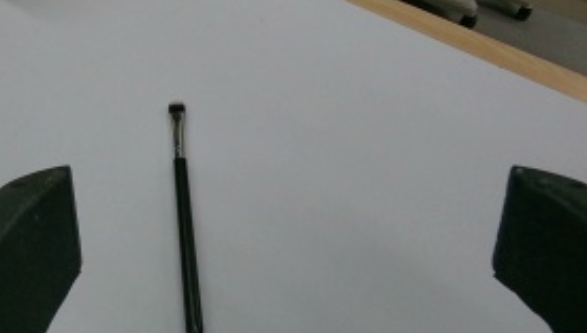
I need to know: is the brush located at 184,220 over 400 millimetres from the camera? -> no
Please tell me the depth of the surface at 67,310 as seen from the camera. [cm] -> 18.2 centimetres from the camera.
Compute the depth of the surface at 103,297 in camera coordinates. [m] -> Depth: 0.191 metres.
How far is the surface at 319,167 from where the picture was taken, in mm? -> About 274 millimetres from the camera.
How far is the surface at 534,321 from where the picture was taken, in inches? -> I'd estimate 9.2 inches.
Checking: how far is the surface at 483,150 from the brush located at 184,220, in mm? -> Approximately 205 millimetres.
